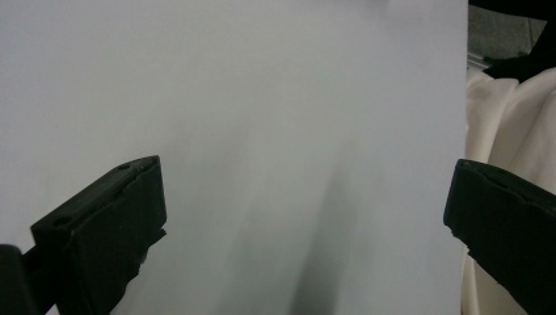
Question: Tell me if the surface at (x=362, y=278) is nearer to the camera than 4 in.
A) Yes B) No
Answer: B) No

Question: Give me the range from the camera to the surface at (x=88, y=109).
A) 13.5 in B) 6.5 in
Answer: B) 6.5 in

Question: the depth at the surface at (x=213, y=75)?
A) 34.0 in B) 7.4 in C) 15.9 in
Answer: B) 7.4 in

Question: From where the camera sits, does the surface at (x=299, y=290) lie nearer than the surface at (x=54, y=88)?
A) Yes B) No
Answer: A) Yes

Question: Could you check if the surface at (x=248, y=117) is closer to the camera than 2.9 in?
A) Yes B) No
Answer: B) No

